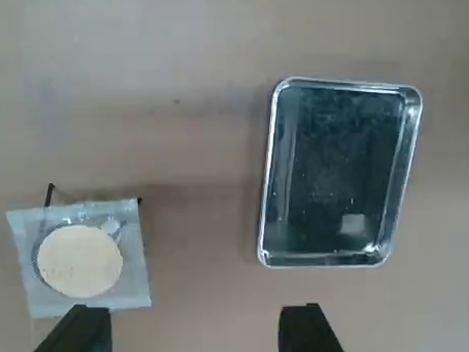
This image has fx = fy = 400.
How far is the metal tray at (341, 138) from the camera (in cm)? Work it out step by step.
Physical size ≈ 26.1 cm
Edges: (330, 266), (349, 82)
Apparent size = √((349 - 330)² + (266 - 82)²) = 185 px
Distance = focal length × physical size / apparent size = 400 × 26.1 / 185 = 56.4 cm
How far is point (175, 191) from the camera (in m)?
0.53
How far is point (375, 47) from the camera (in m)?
0.51
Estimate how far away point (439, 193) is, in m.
0.59
